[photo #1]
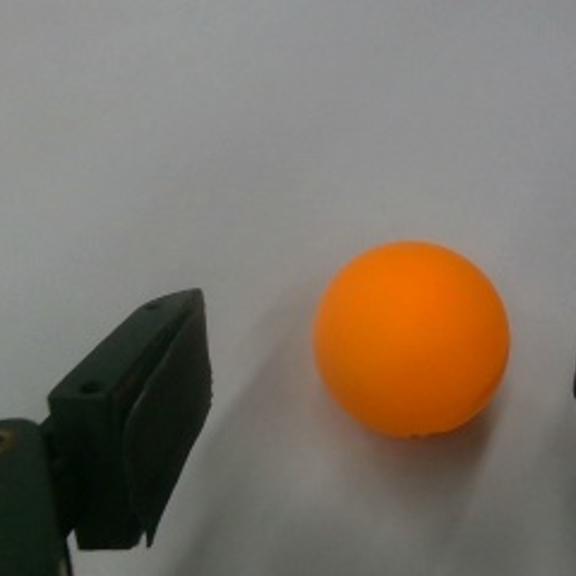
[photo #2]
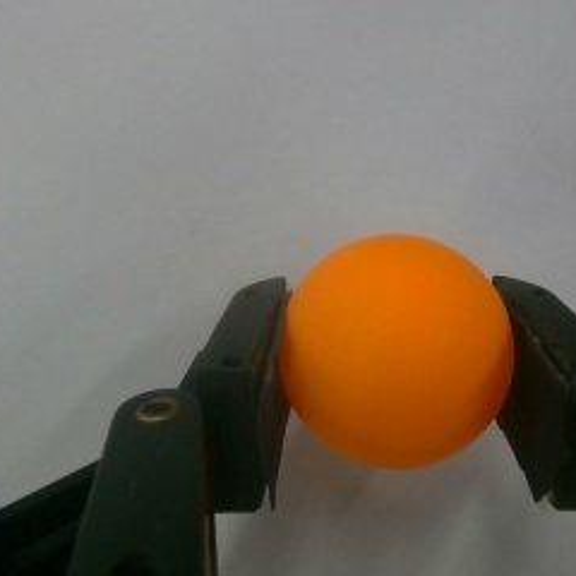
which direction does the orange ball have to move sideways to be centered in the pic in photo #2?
Left.
